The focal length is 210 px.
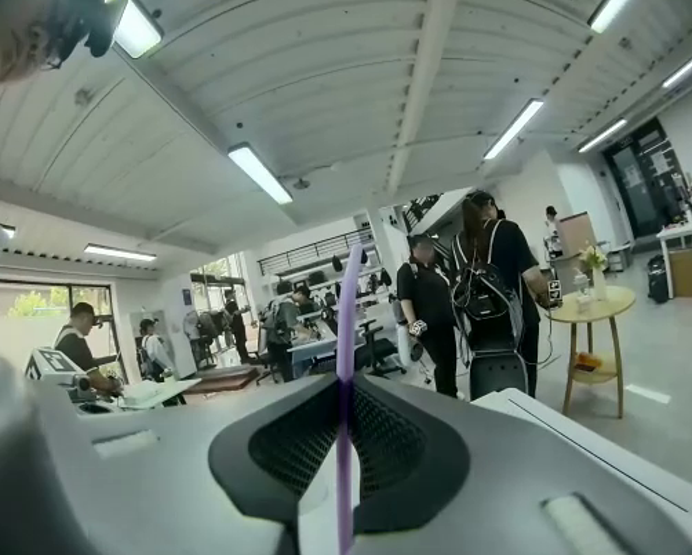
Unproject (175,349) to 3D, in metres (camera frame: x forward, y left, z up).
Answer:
(3.970, 3.971, -1.689)

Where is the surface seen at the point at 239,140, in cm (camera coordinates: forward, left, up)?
(172.5, 106.2, 135.5)

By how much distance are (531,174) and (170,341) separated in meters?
8.53

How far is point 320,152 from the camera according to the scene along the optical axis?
2.32 m

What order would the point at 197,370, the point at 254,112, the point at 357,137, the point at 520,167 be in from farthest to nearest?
the point at 197,370
the point at 520,167
the point at 357,137
the point at 254,112

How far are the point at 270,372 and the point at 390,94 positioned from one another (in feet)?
14.97

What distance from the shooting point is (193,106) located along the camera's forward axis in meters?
1.16

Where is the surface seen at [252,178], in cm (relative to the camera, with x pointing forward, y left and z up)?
(190.5, 94.3, 99.5)

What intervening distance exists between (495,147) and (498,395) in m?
3.01

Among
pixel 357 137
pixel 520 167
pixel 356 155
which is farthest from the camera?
pixel 520 167

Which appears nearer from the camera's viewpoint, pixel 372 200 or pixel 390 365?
pixel 390 365

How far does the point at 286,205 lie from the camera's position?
133.47 inches

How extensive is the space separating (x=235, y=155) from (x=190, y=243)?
109.65 inches

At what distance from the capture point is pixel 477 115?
2017 millimetres

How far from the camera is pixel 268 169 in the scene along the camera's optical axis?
6.083 ft

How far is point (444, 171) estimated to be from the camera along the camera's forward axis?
3532mm

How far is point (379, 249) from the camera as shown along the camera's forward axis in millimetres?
3518

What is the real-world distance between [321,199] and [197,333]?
430.8cm

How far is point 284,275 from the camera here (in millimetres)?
3754

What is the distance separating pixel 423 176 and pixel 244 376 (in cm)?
518.5

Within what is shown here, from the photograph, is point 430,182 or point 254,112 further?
point 430,182

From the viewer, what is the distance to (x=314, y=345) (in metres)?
2.54

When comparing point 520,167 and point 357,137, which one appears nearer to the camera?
point 357,137
